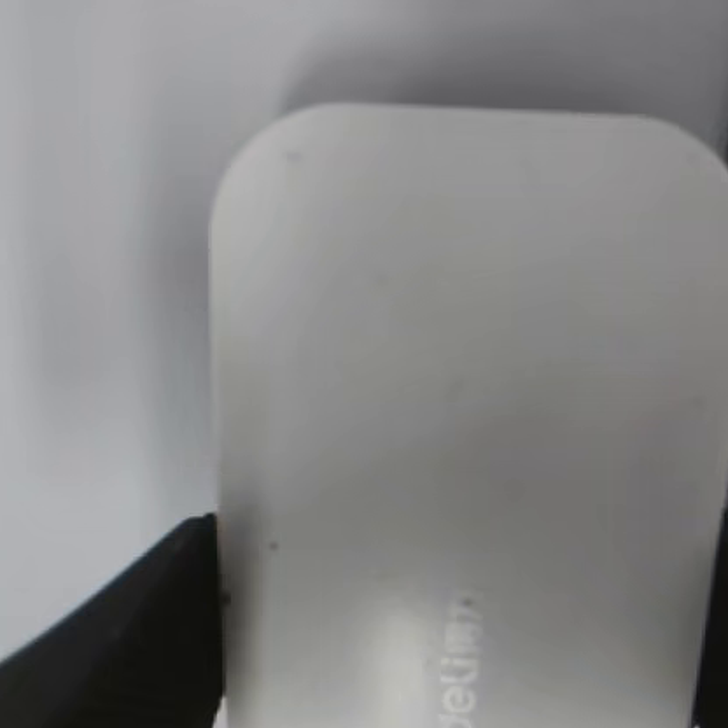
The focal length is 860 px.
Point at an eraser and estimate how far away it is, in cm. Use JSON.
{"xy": [473, 387], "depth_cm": 9.5}
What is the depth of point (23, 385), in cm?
14.6
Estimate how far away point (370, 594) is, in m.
0.10
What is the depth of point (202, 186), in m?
0.13
